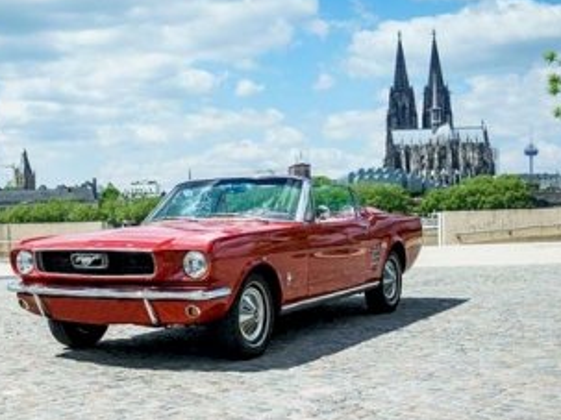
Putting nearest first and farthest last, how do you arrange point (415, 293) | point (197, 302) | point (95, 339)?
point (197, 302) → point (95, 339) → point (415, 293)

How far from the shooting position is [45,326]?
8482 mm

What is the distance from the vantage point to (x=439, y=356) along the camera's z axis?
21.8 ft

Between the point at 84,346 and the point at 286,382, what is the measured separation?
237cm

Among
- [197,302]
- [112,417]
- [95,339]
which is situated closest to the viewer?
[112,417]

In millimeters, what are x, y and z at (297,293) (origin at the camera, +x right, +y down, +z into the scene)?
(139, 742, 7010)

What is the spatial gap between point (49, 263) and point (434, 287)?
7491mm

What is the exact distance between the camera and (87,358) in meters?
6.61

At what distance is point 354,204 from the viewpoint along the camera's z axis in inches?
341

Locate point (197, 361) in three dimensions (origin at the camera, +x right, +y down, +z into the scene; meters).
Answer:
(-0.69, 1.25, 6.42)

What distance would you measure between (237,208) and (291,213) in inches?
21.7

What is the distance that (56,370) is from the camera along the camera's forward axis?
6061 millimetres

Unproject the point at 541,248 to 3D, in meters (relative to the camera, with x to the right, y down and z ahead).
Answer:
(7.42, 1.13, 23.47)

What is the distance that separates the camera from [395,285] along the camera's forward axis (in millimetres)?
9531

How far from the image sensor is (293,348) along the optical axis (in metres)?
7.01

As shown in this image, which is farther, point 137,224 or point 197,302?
point 137,224

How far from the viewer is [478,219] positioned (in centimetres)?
3111

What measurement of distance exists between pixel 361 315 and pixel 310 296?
2.13 metres

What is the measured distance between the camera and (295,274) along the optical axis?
6937 millimetres

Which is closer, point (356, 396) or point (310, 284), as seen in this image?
point (356, 396)

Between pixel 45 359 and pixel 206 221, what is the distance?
1885 millimetres

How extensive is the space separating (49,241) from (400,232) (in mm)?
4631

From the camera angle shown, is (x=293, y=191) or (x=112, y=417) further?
(x=293, y=191)
